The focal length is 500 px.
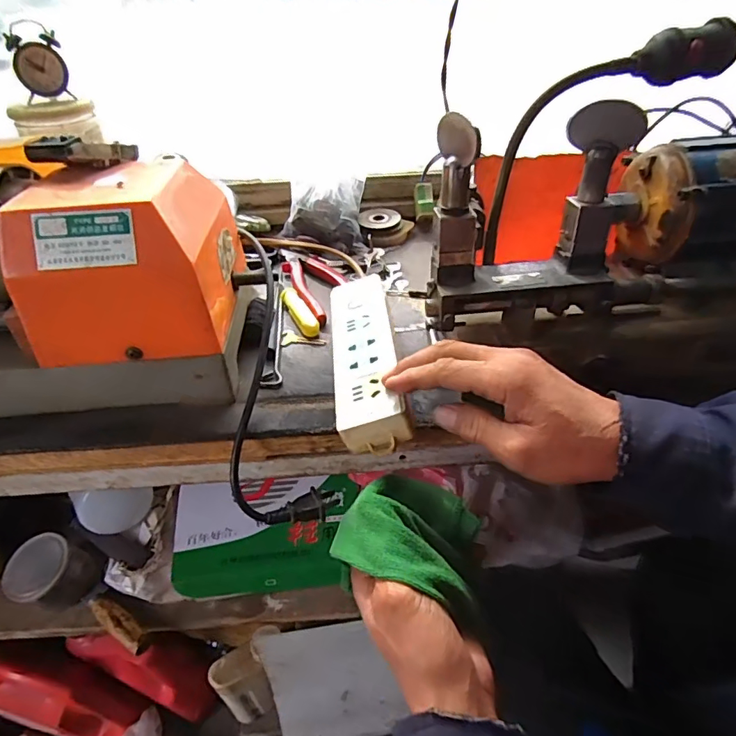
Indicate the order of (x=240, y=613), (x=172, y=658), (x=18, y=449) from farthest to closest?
(x=172, y=658)
(x=240, y=613)
(x=18, y=449)

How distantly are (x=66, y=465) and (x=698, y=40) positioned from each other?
570 mm

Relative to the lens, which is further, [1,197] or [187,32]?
[187,32]

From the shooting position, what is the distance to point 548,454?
0.29 metres

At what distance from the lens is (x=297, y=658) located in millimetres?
751

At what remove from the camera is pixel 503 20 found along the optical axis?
23.74 inches

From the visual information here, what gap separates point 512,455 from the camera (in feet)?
0.95

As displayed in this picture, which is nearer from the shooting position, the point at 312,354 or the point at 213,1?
the point at 312,354

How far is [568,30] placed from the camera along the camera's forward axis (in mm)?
612

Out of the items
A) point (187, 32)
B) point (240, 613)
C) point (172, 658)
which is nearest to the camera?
point (187, 32)

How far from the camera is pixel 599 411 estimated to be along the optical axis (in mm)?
294

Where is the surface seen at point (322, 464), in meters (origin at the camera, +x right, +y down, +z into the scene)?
(-0.039, 0.082, 0.425)

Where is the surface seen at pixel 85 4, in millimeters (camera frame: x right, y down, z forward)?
(-292, -377, 515)

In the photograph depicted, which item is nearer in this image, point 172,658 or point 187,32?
point 187,32

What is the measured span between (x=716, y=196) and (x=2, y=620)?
2.895ft

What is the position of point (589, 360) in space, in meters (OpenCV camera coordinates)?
(0.171, -0.006, 0.384)

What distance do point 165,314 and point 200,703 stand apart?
0.80 meters

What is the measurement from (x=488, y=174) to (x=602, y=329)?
0.567ft

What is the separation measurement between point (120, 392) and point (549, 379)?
330 mm

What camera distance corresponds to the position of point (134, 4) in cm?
52.5

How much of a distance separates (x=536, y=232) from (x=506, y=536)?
34.6 centimetres

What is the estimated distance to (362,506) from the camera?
1.067ft

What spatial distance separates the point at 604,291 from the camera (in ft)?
1.20
